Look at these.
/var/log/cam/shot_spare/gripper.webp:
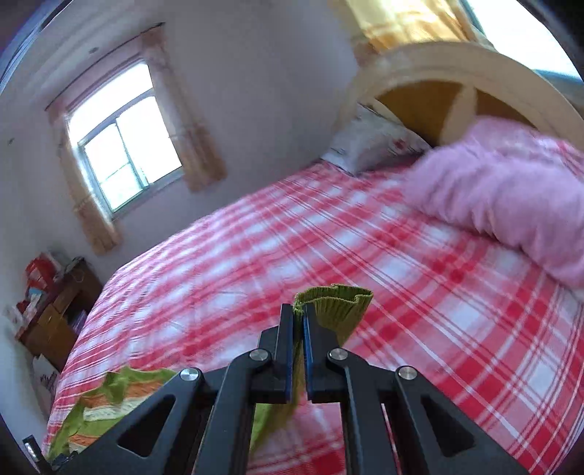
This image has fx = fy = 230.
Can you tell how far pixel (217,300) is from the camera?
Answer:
Around 53 cm.
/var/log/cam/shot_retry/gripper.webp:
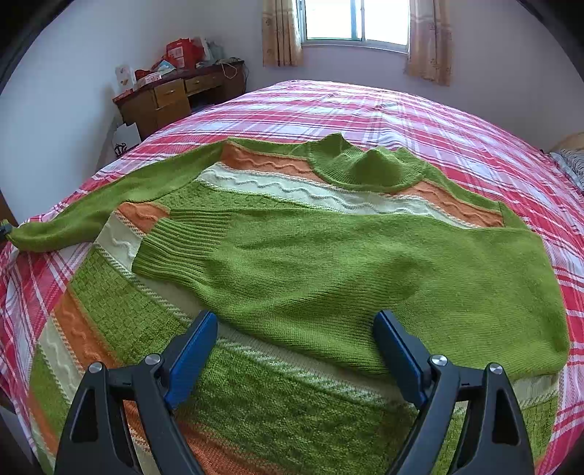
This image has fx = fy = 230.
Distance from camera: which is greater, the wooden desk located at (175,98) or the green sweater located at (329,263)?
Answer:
The wooden desk.
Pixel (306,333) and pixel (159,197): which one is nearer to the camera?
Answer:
Pixel (306,333).
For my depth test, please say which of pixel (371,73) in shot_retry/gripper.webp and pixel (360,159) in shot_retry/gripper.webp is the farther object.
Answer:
Pixel (371,73) in shot_retry/gripper.webp.
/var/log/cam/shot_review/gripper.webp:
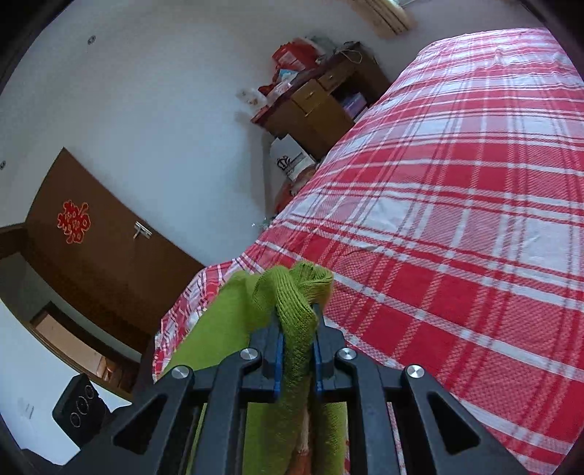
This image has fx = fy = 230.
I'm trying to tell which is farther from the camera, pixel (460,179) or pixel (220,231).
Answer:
Pixel (220,231).
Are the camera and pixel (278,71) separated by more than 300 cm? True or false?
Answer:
False.
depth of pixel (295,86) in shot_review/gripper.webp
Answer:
Around 120 cm.
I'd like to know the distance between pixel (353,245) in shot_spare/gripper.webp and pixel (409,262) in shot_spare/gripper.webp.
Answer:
Around 15 cm.
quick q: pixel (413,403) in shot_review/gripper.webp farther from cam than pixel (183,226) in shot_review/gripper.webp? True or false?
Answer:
False.
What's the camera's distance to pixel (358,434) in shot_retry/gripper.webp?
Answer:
Around 7 cm.
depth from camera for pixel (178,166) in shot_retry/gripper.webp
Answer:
Around 25 cm.
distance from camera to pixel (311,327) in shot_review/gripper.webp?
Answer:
Around 10 cm.
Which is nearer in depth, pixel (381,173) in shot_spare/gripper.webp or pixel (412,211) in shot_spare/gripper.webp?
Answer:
Pixel (412,211) in shot_spare/gripper.webp.
